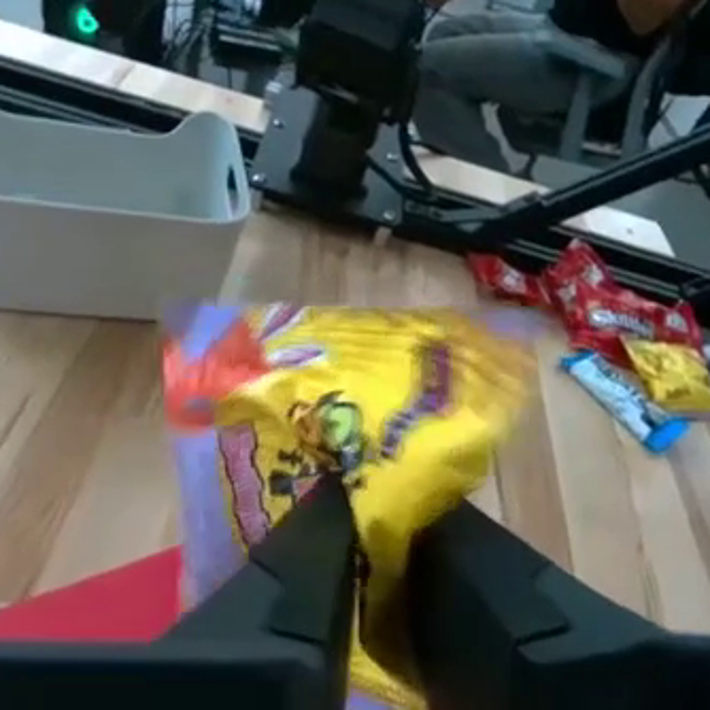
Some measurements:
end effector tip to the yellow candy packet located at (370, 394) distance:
0.020 m
